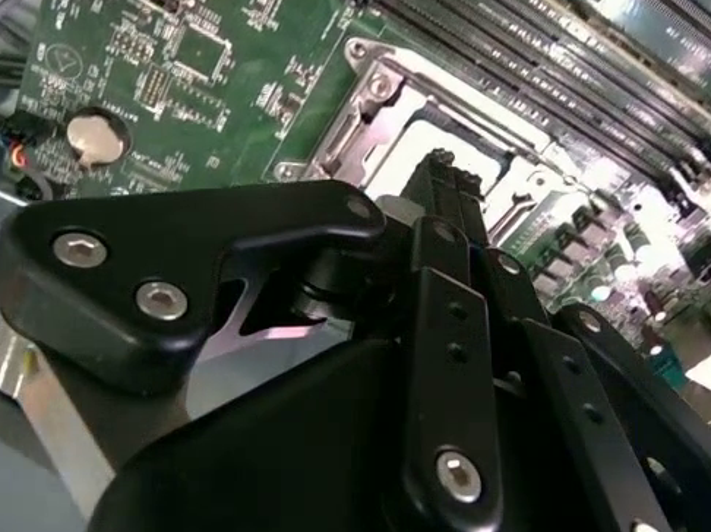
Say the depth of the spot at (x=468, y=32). Approx. 18.3 cm.
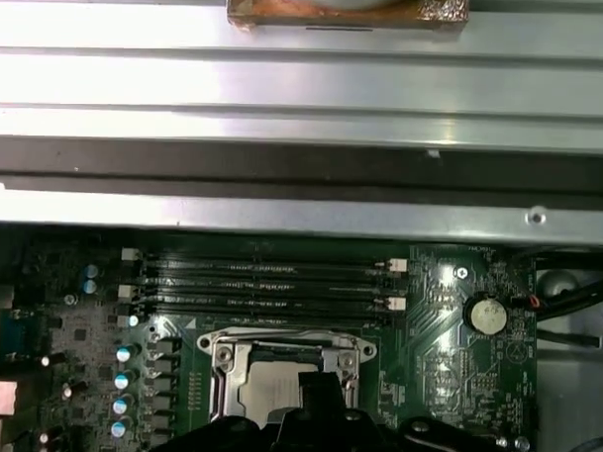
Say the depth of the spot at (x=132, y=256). Approx. 21.3 cm.
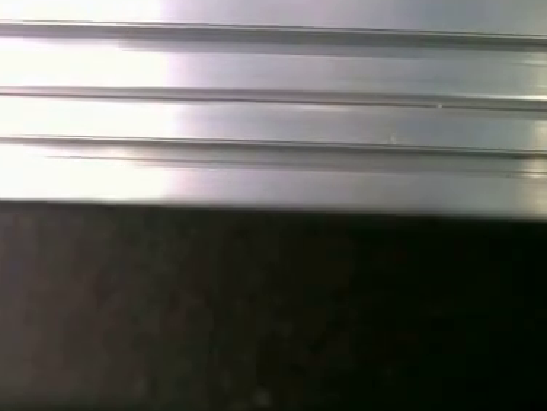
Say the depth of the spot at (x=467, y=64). Approx. 19.8 cm.
